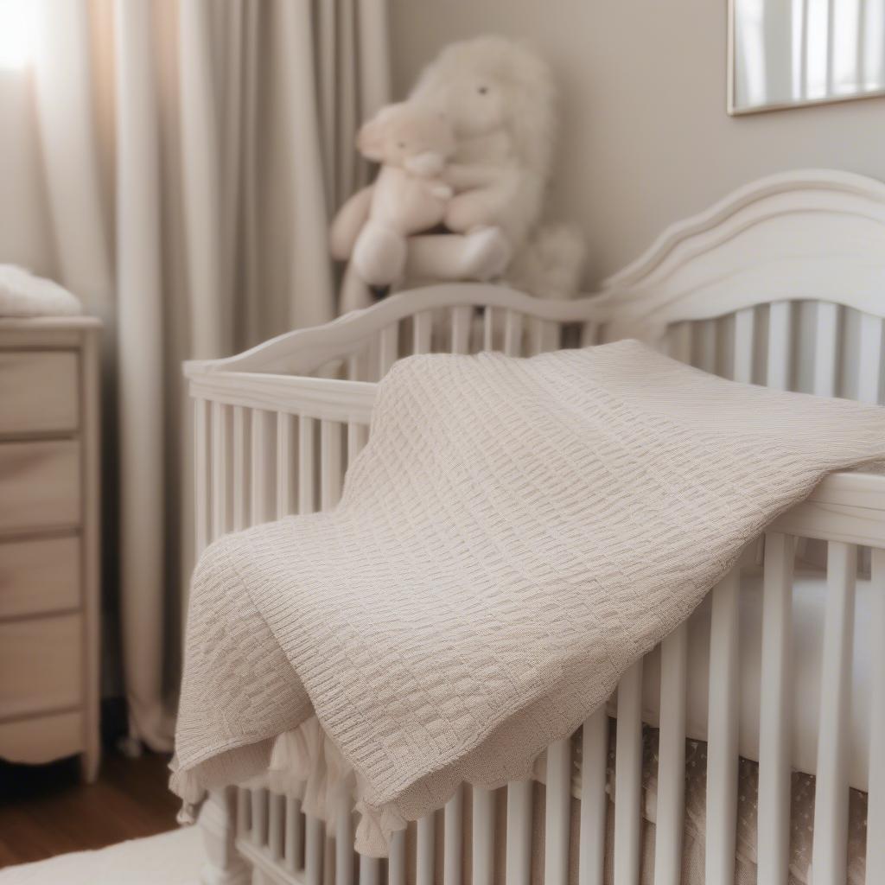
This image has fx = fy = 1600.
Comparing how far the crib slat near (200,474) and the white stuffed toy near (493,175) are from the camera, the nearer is the crib slat.
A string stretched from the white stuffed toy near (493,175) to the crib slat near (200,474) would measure 0.87 meters.
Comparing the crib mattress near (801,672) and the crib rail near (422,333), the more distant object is the crib rail.
